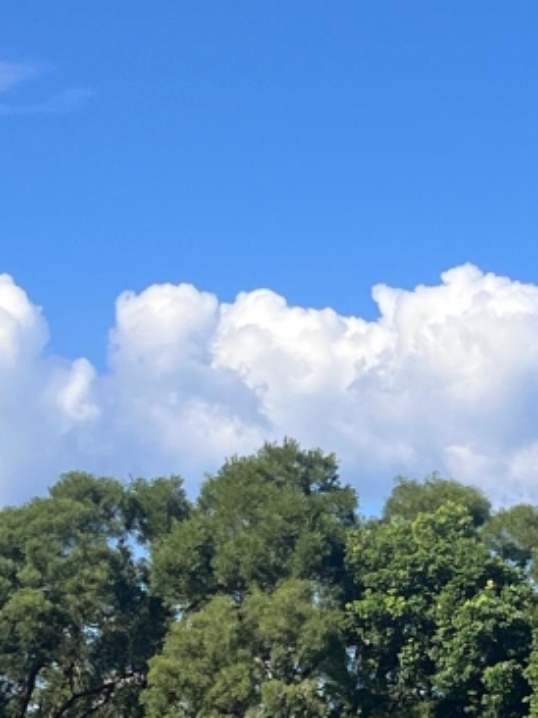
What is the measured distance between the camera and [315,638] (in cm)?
3908

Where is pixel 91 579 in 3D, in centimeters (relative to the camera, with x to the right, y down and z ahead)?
(-431, 539, 4143)

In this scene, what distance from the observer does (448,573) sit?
40795 mm

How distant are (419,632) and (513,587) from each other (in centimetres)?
255

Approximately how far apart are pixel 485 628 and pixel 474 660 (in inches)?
31.3

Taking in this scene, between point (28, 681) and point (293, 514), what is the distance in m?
7.62

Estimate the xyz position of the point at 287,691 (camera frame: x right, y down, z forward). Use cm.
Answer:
(42, 766, 3881)

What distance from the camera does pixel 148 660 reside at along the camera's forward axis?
138ft

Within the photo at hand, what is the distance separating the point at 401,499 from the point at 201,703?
10.8 metres

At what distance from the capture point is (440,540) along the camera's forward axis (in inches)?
1634

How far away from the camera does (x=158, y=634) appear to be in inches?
1674

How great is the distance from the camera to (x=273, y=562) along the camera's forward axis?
137 ft

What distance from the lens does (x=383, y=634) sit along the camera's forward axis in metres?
40.7

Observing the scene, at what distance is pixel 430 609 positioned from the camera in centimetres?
4041

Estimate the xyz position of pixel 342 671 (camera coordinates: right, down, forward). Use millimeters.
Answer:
(1742, 7451, 40058)

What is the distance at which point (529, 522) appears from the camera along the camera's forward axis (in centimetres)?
4528

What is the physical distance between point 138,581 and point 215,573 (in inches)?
86.0

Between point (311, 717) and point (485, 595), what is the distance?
4980 mm
